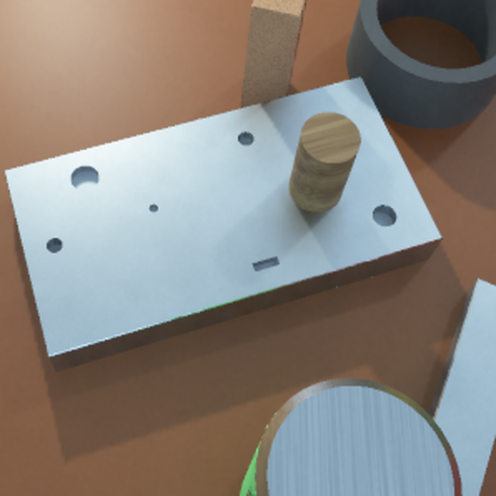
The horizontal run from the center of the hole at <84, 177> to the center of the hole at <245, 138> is 3.6 inches.
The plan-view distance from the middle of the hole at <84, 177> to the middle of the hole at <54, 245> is 1.6 inches.
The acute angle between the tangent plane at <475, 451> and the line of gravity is 90 degrees.
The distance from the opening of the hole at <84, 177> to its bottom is 0.2 inches.
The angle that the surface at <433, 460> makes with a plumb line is 90 degrees.
